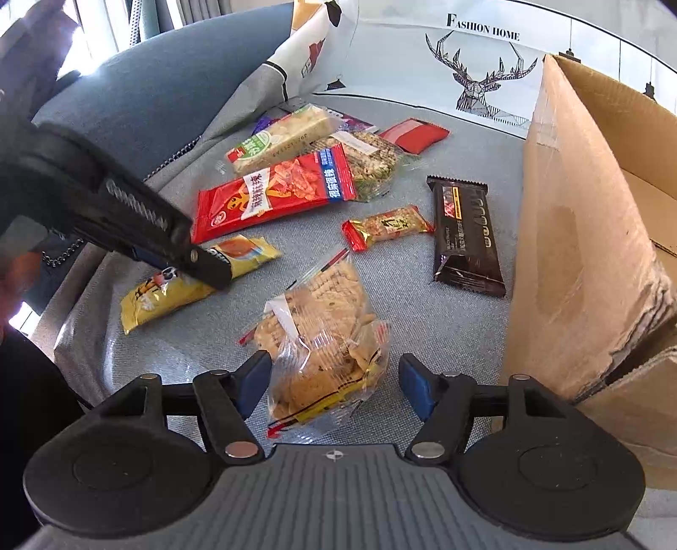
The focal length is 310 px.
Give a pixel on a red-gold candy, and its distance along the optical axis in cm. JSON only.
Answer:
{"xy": [387, 226], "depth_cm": 22.3}

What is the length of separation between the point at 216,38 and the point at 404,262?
1.132 feet

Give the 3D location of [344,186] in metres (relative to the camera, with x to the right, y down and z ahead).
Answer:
(0.007, -0.074, 0.234)

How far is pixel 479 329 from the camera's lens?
184mm

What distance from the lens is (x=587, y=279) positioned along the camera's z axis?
0.258 ft

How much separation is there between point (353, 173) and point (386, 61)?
359mm

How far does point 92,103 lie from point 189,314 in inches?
8.60

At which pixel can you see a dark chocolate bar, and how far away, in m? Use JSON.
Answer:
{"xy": [466, 237], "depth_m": 0.207}

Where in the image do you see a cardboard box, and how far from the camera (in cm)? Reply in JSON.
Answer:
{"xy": [584, 220], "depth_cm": 8.8}

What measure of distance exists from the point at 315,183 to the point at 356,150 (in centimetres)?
6.2

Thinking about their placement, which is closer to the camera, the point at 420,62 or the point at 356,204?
the point at 356,204

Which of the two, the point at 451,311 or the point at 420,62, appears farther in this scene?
the point at 420,62

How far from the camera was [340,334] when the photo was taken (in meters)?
0.121

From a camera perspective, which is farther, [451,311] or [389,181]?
[389,181]

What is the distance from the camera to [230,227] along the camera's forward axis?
0.243m

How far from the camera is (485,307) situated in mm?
192

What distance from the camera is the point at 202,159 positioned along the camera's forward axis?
283mm

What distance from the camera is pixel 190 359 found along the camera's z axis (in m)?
0.177

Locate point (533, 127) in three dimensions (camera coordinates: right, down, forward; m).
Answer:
(0.206, -0.163, 0.251)

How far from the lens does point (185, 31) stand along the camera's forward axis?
25.6 centimetres
